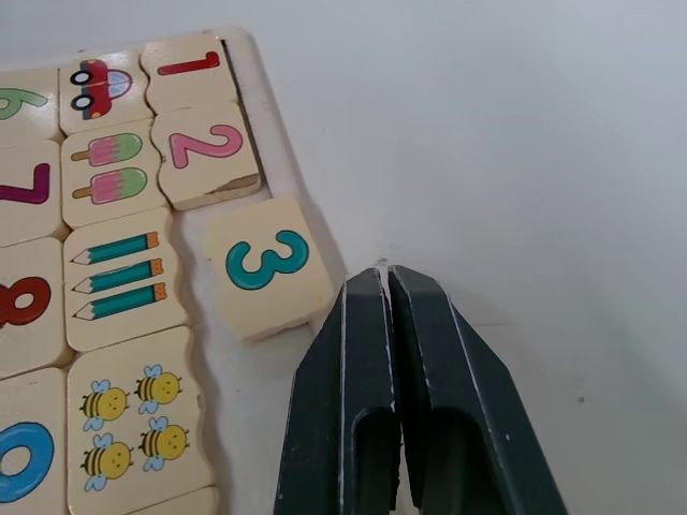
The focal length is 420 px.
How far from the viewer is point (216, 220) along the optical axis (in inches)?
4.50

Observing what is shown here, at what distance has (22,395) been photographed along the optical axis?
0.090 m

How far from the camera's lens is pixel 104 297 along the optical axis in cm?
10.2

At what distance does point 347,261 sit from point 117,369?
0.198 ft

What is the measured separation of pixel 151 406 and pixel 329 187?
73 millimetres

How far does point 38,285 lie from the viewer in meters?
0.103

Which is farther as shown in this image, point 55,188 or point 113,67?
point 113,67

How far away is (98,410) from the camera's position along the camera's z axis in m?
0.089

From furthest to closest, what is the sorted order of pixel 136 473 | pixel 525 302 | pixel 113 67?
pixel 113 67 > pixel 525 302 > pixel 136 473

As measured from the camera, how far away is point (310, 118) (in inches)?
5.48

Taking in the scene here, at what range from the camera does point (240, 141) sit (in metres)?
0.129

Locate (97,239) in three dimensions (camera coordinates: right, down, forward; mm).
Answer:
(-65, -4, 110)

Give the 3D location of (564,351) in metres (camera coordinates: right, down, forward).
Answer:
(0.055, 0.024, 0.104)

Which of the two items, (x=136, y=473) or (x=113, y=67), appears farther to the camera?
(x=113, y=67)

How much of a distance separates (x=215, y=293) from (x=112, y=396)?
0.031 meters

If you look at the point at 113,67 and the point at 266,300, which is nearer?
the point at 266,300

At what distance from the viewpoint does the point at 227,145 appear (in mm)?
128

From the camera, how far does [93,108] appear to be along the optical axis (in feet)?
0.438

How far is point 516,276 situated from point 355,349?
0.065 metres

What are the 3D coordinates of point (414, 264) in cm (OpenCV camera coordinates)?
(1.9, 0.3, 11.4)

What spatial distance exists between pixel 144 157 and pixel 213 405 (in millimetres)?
76

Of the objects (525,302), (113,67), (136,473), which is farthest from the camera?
(113,67)

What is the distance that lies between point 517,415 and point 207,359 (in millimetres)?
67
